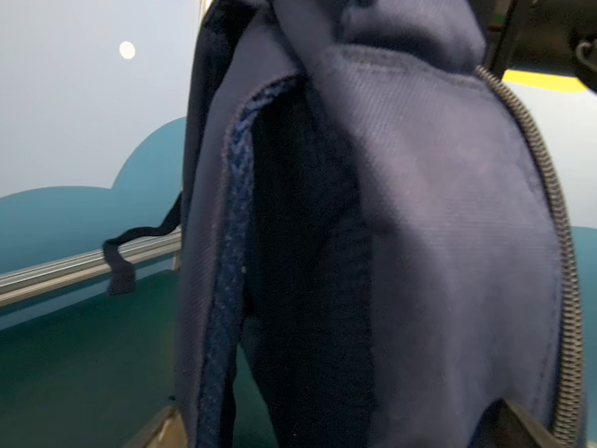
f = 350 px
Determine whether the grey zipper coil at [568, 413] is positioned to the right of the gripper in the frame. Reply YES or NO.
YES

